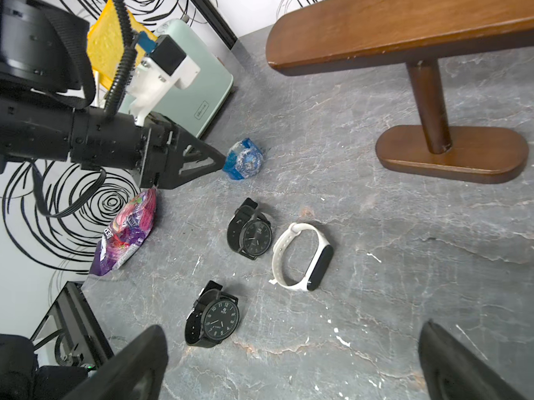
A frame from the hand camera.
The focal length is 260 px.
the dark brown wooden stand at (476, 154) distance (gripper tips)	22 cm.
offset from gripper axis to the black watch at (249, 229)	Left: 5 cm and down: 9 cm.
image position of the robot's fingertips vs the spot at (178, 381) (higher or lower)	Higher.
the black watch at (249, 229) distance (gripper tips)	21 cm.
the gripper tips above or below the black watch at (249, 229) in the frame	Below.
